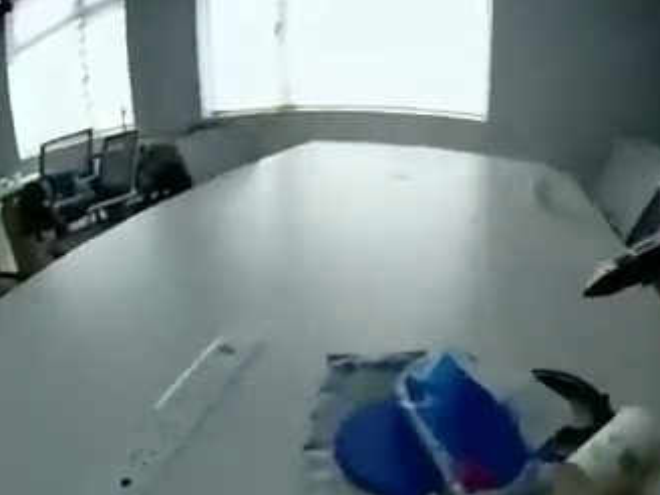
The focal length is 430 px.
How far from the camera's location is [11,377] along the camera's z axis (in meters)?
0.465

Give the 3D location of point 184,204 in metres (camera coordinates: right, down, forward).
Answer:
(-0.365, -0.122, 1.034)

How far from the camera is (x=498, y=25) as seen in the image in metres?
1.689

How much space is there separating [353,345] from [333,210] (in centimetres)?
44.4

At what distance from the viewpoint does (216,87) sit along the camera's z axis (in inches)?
99.03

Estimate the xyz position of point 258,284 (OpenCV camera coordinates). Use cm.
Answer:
(-10.1, 5.0, 59.6)

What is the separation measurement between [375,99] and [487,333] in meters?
1.945

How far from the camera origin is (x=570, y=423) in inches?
12.34

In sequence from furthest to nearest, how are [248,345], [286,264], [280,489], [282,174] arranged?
[282,174]
[286,264]
[248,345]
[280,489]

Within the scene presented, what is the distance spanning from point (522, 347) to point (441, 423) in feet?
0.534

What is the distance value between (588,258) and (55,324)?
882 millimetres

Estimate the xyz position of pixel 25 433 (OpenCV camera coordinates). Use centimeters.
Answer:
(-36.1, 18.1, 36.5)

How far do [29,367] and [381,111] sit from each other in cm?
199.3

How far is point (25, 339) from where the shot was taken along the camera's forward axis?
0.555 metres

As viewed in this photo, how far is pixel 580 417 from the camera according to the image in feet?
1.051

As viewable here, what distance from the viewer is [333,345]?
1.485 feet

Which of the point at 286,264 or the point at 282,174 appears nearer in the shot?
the point at 286,264

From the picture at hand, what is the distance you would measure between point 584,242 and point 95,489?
0.825 metres

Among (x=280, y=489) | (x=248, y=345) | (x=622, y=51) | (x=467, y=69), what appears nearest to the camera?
(x=280, y=489)

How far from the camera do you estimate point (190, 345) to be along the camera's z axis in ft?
1.580

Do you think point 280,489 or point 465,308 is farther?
point 465,308

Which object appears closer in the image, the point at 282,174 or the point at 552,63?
the point at 282,174

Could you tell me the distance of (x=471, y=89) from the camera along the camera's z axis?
194.3 centimetres
